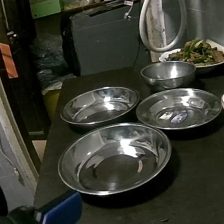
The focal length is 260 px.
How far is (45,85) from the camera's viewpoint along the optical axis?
1951mm

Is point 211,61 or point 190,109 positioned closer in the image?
point 190,109

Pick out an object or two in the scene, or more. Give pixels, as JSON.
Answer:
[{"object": "small steel bowl", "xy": [168, 74]}]

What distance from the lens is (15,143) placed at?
1.19 meters

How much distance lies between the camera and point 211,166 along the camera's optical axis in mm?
347

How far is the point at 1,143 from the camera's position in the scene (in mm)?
1169

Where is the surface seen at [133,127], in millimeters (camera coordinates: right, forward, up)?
(35, 433, -26)

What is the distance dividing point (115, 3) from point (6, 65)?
921mm

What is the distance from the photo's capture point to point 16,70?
1.80 metres

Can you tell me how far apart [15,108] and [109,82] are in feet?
2.27

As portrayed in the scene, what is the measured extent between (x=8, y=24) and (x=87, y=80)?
1.22 meters

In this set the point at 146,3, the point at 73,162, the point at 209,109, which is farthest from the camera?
the point at 146,3

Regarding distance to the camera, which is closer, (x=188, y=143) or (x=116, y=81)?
(x=188, y=143)

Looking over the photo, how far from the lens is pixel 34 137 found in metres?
2.02

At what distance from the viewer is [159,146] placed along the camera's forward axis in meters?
0.38

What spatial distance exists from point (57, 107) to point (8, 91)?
2.134ft

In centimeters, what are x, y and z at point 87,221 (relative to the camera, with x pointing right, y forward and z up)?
(-3.6, 30.7, -13.6)

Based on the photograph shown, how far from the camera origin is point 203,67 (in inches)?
24.16
